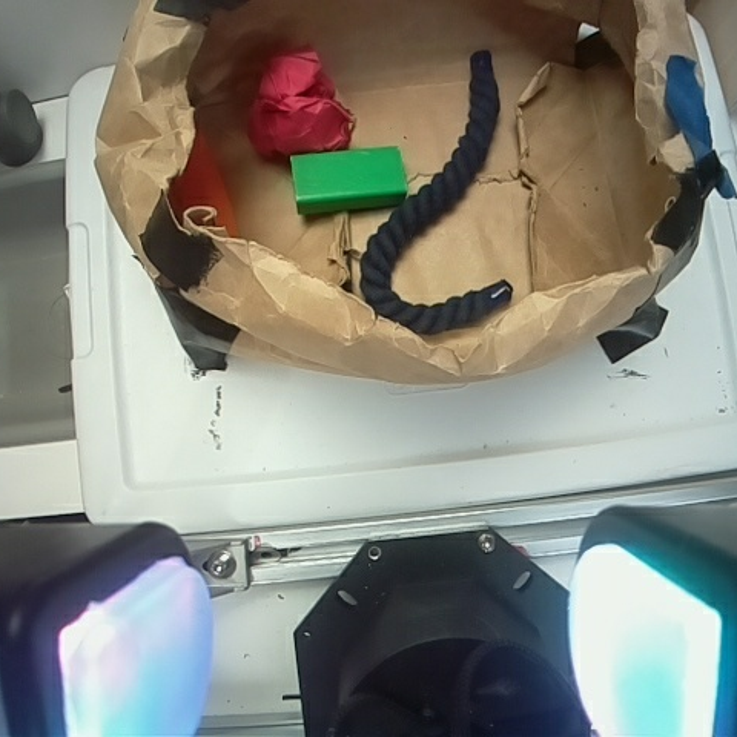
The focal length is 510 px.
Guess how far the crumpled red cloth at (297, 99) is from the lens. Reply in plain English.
Roughly 25.2 centimeters.
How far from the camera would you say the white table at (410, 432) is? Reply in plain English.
Depth: 28.6 centimeters.
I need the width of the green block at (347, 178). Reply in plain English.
Something like 3.3 centimeters.
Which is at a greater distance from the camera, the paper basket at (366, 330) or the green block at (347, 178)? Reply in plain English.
The green block is further away.
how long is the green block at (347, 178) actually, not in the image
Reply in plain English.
It comes to about 6.1 centimeters.
